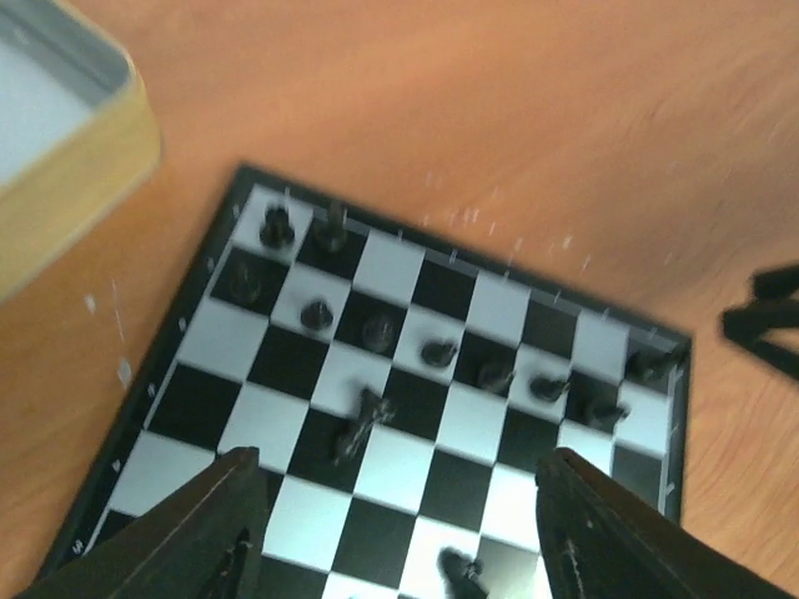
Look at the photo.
the small black pawn at (315, 317) distance (gripper tips):
0.148 m
